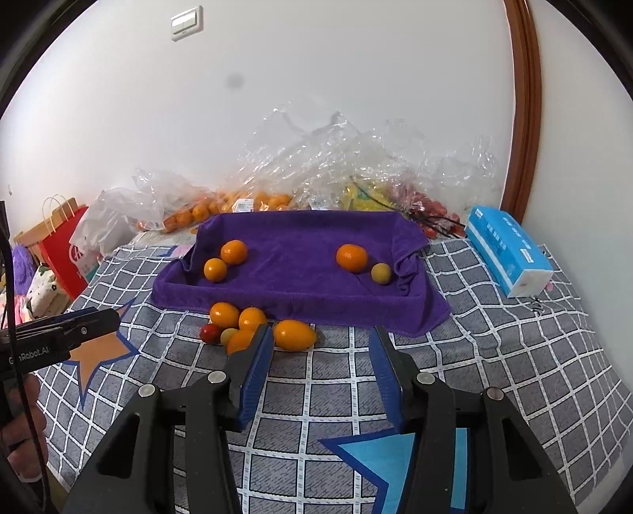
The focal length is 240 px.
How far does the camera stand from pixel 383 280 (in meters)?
0.299

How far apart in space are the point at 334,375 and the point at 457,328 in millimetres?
146

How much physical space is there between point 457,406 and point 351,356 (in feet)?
0.569

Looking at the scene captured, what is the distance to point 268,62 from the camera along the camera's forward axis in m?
0.369

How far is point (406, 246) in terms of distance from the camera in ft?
1.050

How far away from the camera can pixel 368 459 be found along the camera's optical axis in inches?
5.70

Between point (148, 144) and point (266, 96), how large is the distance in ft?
1.171

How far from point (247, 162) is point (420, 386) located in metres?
0.495

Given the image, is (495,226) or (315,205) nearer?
(495,226)

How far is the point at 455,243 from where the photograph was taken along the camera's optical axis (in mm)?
355

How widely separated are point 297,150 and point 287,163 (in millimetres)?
35

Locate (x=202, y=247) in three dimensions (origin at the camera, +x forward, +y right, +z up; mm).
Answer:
(358, -190, 35)

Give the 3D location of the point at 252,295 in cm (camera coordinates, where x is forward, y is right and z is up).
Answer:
(26.3, -7.6, -2.9)

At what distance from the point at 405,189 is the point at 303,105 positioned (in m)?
0.281

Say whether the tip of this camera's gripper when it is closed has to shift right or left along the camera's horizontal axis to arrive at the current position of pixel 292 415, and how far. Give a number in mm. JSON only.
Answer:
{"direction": "left", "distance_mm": 26}

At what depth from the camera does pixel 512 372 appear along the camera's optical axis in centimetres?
18.0

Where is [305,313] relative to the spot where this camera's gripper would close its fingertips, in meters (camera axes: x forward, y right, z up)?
(0.133, -0.018, -0.011)

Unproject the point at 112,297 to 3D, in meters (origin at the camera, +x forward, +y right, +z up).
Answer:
(0.310, -0.366, -0.048)

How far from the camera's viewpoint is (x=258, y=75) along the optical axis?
38.8cm

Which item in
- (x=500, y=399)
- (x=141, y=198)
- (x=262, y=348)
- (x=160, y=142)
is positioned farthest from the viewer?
(x=160, y=142)

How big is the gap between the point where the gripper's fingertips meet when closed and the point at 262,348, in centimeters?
4.3

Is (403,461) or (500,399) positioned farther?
(403,461)

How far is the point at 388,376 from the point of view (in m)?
0.085

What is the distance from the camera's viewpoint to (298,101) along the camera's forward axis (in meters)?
0.426

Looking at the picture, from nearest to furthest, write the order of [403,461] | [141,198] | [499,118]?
[403,461] < [141,198] < [499,118]

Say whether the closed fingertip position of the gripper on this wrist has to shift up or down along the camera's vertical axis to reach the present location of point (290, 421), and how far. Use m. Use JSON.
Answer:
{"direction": "down", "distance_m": 0.095}

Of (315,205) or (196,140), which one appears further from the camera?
(196,140)
